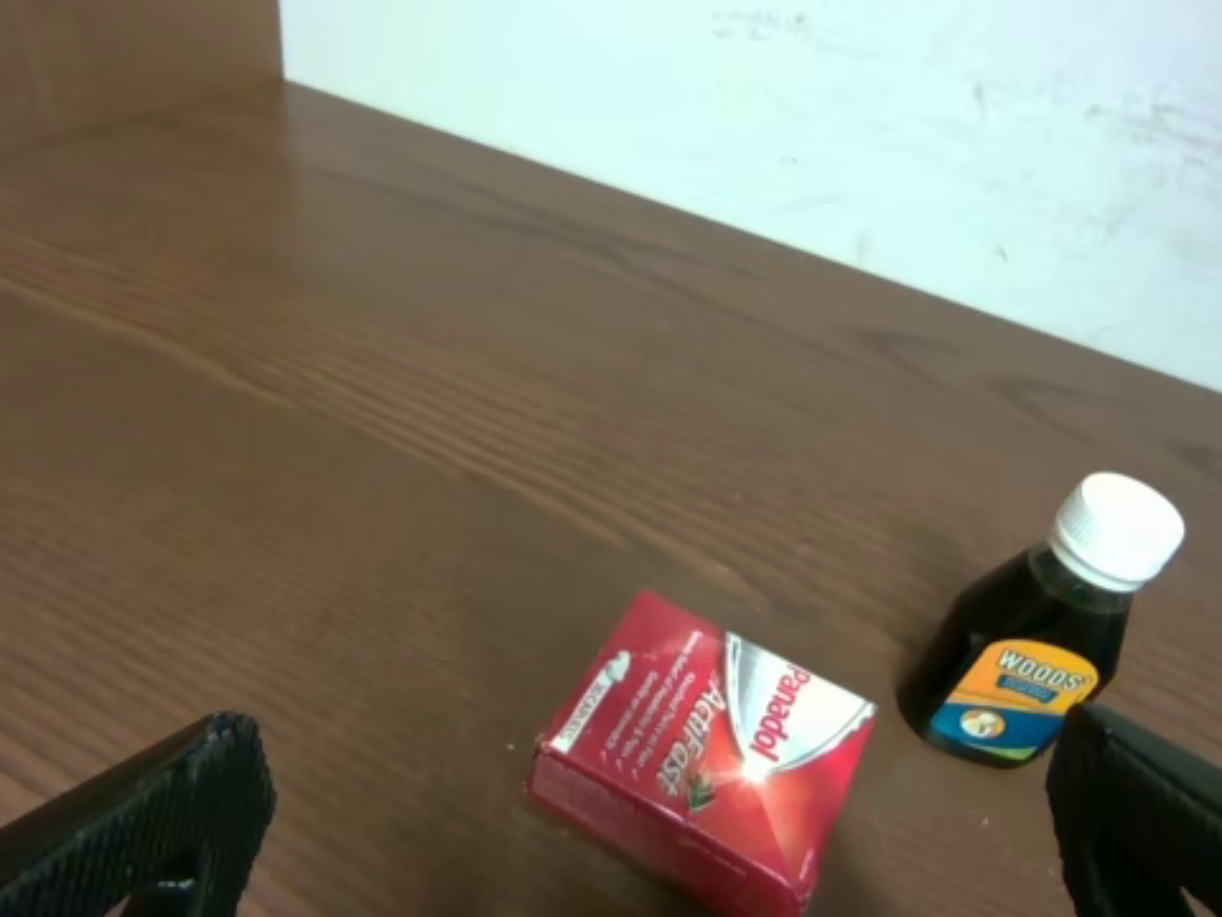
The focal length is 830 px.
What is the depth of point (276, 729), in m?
0.255
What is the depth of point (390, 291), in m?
0.464
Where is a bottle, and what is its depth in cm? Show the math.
Pixel: (1022, 658)
Opposite edges: (993, 571), (1111, 679)
Size in the image = sqrt((1111 - 993)^2 + (679 - 571)^2) = 160 px
True size: about 4.8 cm
Distance from the camera = focal length * true size / size in the image = 830 * 4.8 / 160 = 24.9 cm
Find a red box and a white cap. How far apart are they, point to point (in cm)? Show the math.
Red box: pixel (698, 747), depth: about 24.1 cm
White cap: pixel (1118, 531), depth: about 23.1 cm
Difference across the image: about 13.4 cm
Depth difference = 24.1 - 23.1 = 1.0 cm
Straight-line distance = sqrt(difference across the image^2 + depth difference^2) = sqrt(13.4^2 + 1.0^2) = 13.4 cm
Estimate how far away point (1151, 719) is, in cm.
32.4
